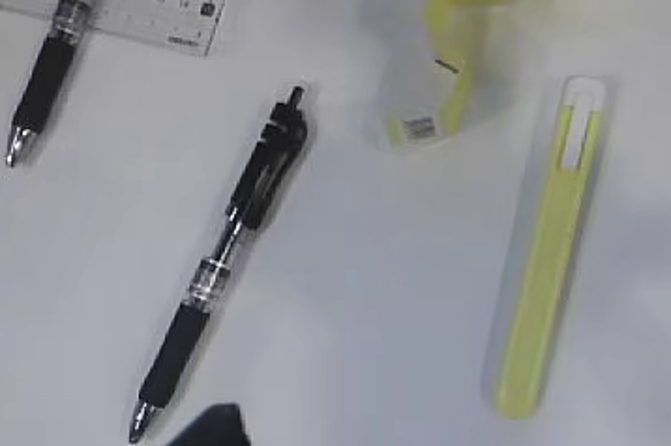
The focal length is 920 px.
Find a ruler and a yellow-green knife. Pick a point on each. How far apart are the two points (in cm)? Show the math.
Ruler: at (158, 8), depth ≈ 36.7 cm
Yellow-green knife: at (580, 118), depth ≈ 33.7 cm
Difference across the image ≈ 17.1 cm
Depth difference = 36.7 − 33.7 = 3.0 cm
Distance = √(difference across the image² + depth difference²) = √(17.1² + 3.0²) = 17.4 cm
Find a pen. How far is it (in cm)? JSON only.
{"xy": [283, 137], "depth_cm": 35.2}
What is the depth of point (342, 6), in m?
0.368
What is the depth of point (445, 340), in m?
0.341
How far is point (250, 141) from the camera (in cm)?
36.3
